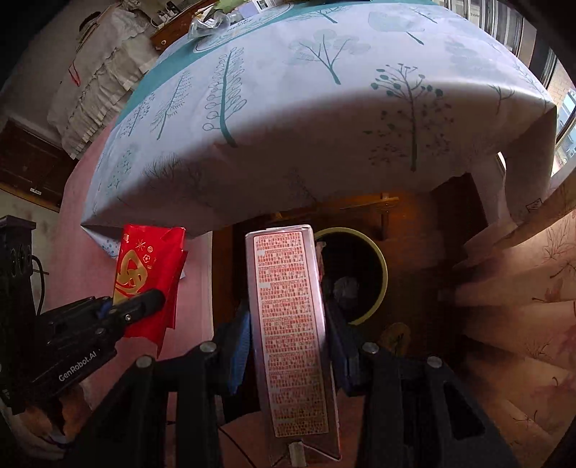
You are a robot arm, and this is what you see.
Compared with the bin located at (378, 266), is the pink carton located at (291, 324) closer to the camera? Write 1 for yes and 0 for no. 1
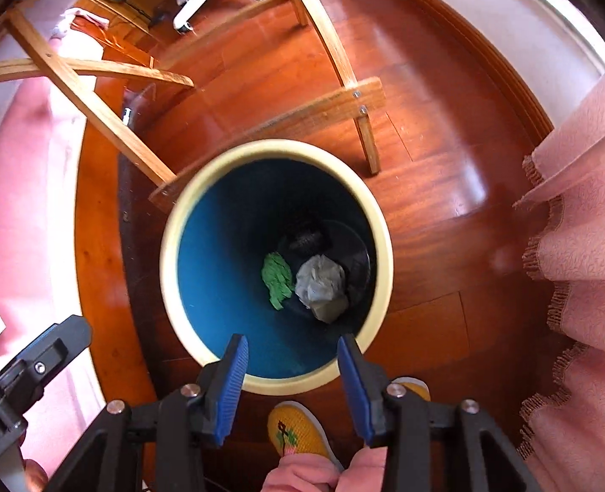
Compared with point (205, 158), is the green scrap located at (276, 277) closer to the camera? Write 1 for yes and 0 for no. 0
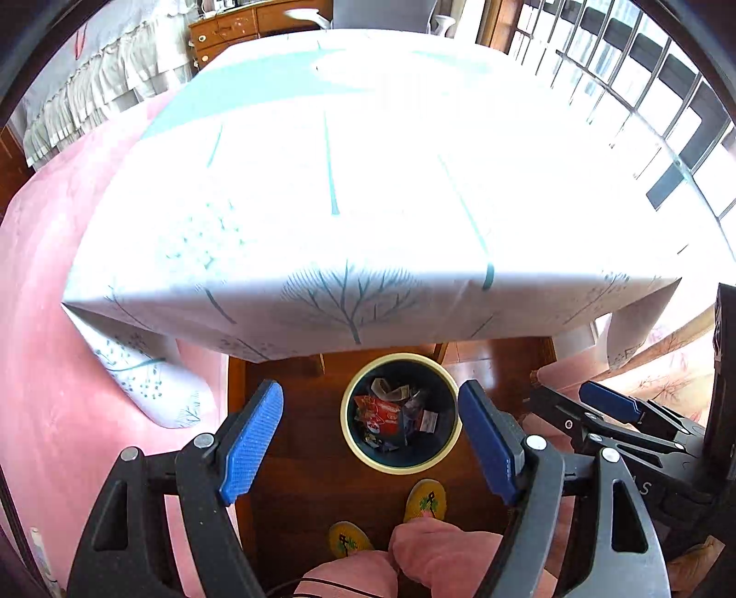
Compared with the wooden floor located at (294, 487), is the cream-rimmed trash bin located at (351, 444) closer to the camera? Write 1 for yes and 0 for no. 1
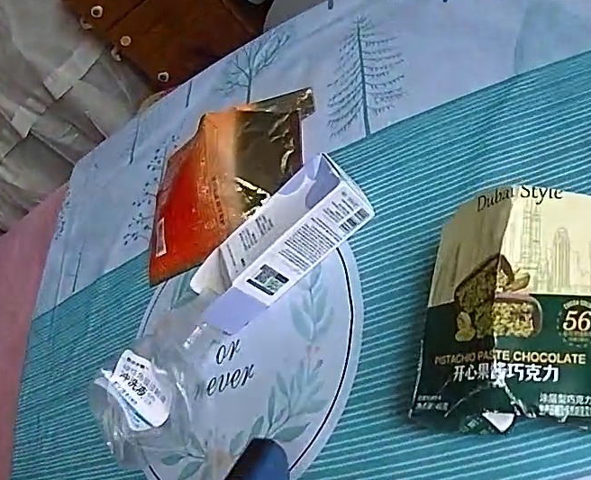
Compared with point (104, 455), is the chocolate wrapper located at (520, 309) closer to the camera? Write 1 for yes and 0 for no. 1
